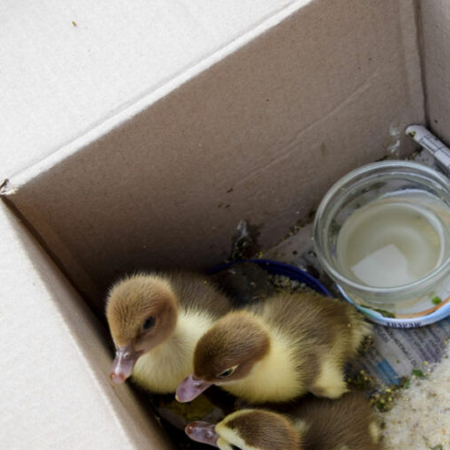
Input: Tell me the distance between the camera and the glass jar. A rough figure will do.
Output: 82 centimetres
